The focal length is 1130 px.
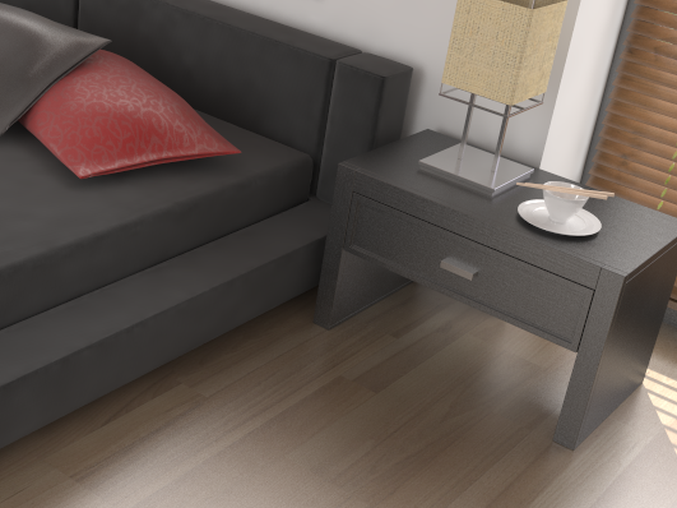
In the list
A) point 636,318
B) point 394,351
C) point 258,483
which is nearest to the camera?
point 258,483

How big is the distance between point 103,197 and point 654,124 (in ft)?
4.54

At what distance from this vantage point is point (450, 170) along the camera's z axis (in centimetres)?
260

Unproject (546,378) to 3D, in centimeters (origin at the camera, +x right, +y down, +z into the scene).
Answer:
(49, 29, 271)

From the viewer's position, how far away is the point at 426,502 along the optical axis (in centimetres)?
221

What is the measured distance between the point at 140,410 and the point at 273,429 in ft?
0.92

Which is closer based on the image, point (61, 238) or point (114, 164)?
point (61, 238)

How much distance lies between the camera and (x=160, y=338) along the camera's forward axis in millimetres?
2349

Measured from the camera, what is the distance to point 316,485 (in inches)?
86.7

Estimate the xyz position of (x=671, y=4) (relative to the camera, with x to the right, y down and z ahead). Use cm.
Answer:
(81, -60, 279)

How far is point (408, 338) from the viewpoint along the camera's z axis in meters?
2.78

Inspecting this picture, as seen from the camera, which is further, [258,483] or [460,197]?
[460,197]

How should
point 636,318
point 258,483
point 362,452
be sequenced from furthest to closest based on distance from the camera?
point 636,318 > point 362,452 > point 258,483

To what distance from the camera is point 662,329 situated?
3023 mm

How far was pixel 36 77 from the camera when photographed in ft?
9.08

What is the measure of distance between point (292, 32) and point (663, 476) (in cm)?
143

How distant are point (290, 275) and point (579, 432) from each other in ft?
2.48

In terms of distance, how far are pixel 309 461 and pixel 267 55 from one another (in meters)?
1.16

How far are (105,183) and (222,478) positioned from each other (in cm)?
79

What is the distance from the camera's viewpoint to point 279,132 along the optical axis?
299cm

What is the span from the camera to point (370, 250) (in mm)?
2618

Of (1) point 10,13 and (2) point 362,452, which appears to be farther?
(1) point 10,13

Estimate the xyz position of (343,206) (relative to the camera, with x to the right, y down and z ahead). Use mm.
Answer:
(11, -110, 2617)
